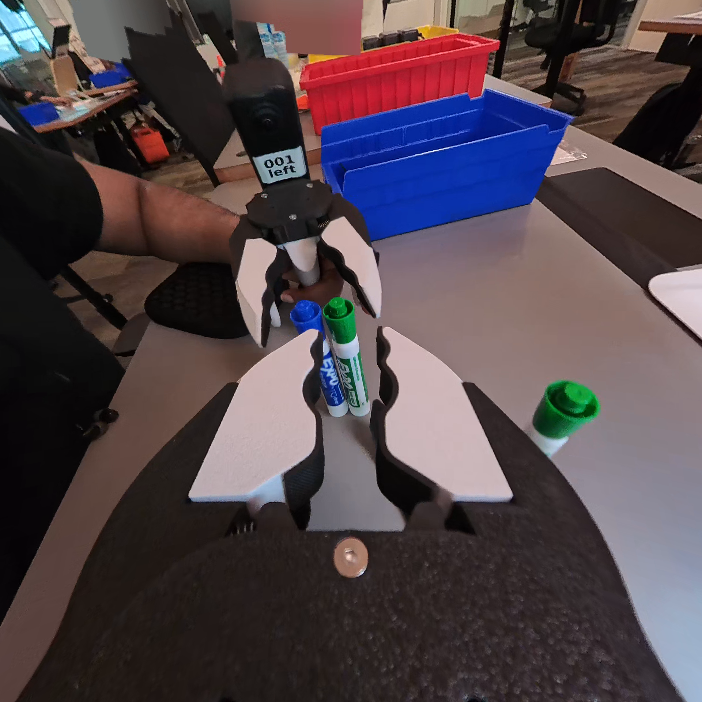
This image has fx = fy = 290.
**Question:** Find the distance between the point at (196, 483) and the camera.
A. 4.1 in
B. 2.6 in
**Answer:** B.

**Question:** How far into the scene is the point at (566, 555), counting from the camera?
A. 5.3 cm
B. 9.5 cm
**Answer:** A.

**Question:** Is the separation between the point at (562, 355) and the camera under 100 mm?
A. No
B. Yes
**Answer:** A.

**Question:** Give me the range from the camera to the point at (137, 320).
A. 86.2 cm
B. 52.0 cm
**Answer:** B.

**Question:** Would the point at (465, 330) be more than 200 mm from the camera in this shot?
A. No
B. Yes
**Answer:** B.

